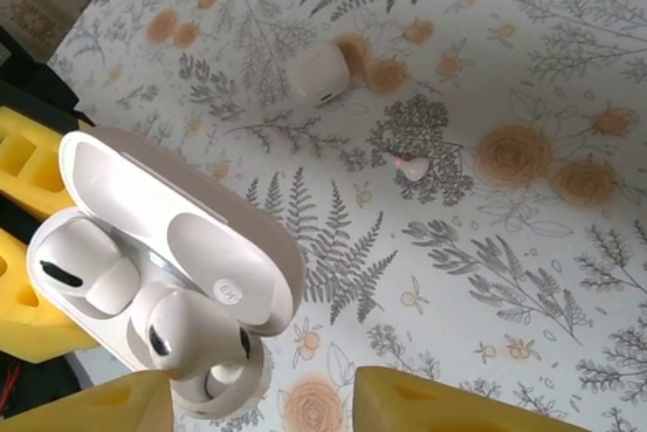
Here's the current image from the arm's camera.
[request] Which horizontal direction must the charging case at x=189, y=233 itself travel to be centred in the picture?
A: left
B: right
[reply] B
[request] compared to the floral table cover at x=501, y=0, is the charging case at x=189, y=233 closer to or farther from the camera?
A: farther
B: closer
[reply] B
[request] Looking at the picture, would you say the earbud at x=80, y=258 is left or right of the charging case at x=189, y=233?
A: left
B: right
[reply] A
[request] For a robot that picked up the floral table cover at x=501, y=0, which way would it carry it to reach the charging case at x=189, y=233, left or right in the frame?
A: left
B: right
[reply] A
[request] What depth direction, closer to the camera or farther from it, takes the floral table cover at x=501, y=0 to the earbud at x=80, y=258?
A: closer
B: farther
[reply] A
